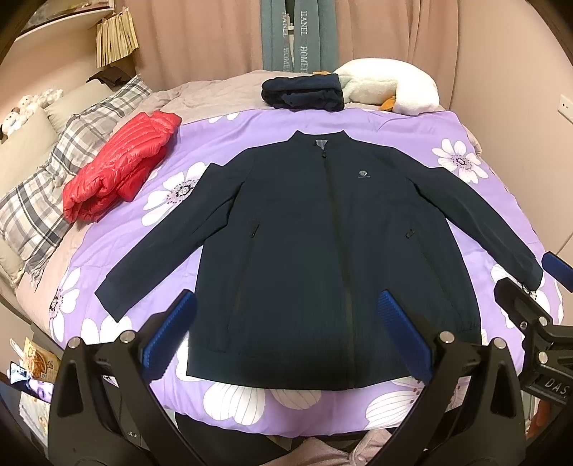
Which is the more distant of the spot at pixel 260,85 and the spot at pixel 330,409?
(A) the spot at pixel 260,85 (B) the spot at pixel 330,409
(A) the spot at pixel 260,85
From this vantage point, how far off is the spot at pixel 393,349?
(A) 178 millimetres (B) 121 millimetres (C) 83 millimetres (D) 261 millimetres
(D) 261 millimetres
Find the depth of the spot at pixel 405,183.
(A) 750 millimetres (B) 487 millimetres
(B) 487 millimetres
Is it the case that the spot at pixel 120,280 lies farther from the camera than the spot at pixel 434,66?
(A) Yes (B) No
(B) No
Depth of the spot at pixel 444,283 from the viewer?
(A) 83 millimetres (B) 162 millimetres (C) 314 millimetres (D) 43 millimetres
(C) 314 millimetres
